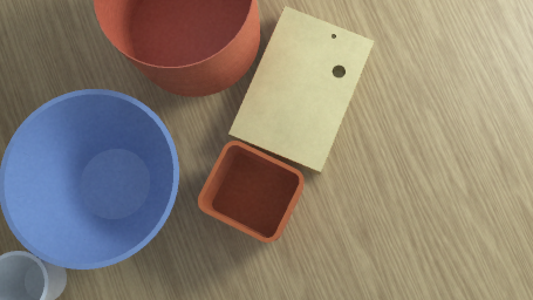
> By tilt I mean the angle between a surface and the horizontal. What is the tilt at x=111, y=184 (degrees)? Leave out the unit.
0
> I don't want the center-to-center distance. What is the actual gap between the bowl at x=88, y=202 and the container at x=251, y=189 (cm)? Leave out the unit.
2.1
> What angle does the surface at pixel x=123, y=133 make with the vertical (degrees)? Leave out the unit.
28
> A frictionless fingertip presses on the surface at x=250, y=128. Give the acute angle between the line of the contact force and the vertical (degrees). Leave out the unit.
0
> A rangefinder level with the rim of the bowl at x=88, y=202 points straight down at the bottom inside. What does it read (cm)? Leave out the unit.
7.9
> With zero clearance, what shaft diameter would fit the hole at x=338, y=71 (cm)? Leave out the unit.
1.4
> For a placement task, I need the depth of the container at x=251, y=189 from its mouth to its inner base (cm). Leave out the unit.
6.6
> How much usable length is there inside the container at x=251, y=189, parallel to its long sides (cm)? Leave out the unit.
7.3
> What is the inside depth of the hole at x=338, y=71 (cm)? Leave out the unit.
2.1
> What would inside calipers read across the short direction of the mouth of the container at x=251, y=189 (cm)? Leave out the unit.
6.3
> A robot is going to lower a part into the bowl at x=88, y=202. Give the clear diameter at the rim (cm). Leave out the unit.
15.0
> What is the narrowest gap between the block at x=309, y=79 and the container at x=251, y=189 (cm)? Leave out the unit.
0.6
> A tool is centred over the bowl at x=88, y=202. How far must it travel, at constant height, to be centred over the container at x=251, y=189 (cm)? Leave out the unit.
14.3
